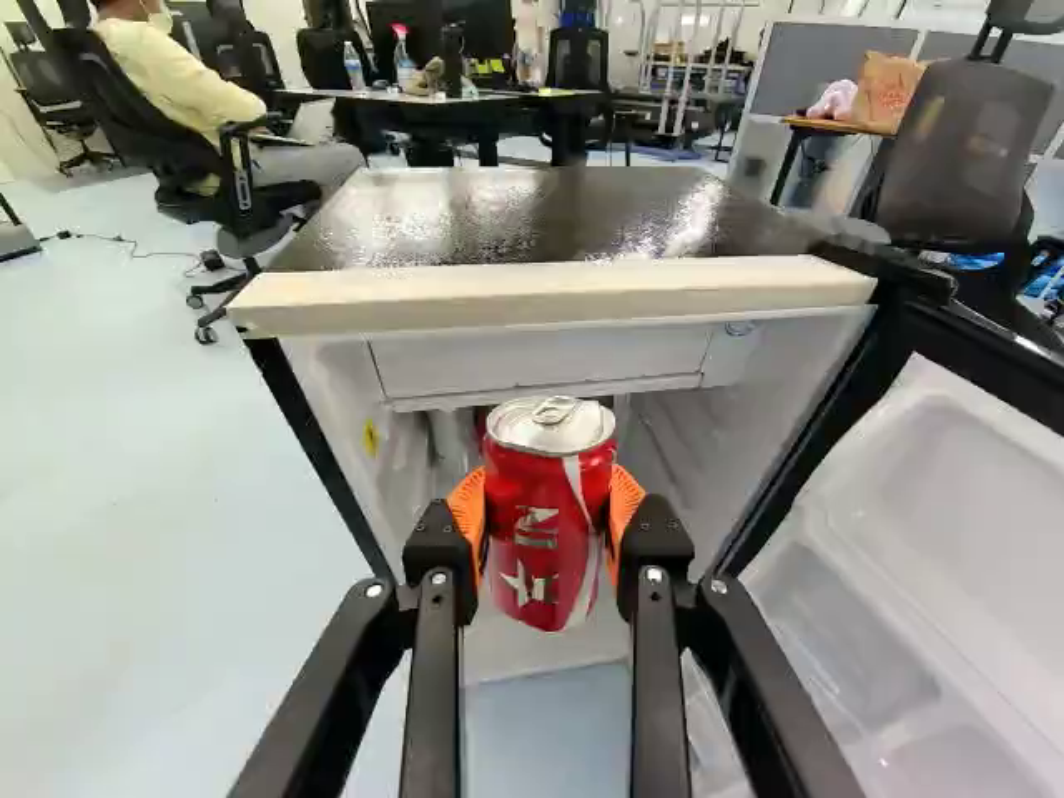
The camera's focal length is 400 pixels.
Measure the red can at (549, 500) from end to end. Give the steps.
Actual span: about 10.7 cm
Edges: (549, 398), (549, 630)
Span in the image = 630 - 398 = 232 px
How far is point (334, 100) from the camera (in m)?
1.57
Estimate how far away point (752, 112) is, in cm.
274.9
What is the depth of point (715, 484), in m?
0.51
